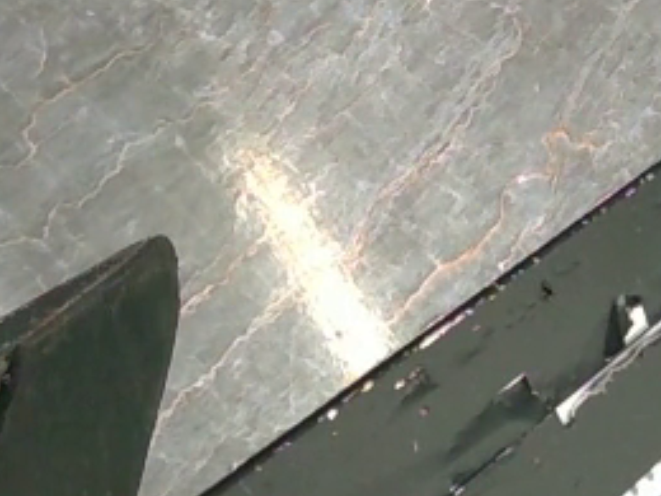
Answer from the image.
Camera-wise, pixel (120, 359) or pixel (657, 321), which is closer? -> Pixel (120, 359).
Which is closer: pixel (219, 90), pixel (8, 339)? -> Pixel (8, 339).
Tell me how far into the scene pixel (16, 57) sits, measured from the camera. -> 37.9 cm.
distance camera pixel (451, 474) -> 43.1 cm.
